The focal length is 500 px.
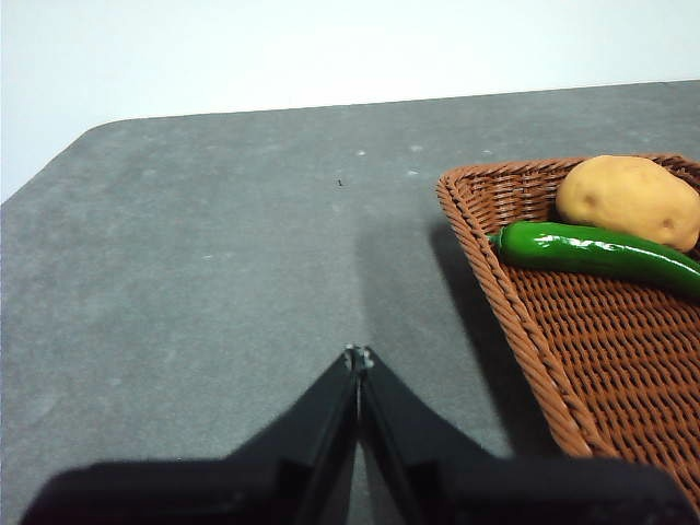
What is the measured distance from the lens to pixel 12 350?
314mm

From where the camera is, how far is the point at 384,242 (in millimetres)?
407

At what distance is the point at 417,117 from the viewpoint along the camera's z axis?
0.677 meters

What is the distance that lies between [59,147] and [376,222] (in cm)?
55.8

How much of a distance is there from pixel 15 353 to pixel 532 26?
2.361 ft

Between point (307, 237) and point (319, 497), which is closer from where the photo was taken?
point (319, 497)

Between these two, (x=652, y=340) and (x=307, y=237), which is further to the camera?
(x=307, y=237)

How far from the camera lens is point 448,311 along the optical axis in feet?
1.083

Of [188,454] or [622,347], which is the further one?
[622,347]

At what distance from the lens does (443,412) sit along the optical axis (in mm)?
260

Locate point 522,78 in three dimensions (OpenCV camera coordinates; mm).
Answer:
(244, -276, 744)

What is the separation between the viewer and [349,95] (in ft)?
2.408

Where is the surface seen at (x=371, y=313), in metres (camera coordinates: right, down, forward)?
(0.009, 0.034, 0.332)

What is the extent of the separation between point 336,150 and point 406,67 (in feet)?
0.728

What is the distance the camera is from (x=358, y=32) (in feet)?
2.255

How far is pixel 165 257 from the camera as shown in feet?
1.314

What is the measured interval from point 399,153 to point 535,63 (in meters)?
0.317

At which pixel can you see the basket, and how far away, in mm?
(591, 350), 273 mm
